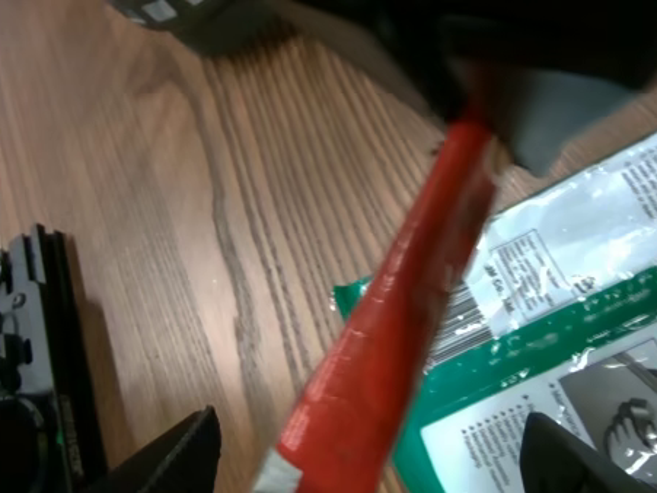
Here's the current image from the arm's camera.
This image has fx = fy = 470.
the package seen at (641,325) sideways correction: Right 10.3 cm.
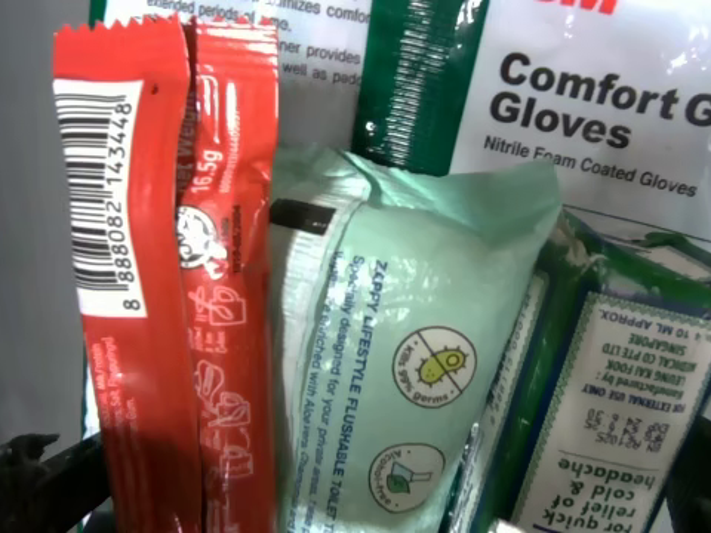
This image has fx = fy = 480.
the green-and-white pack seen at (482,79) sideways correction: Right 1.3 cm.
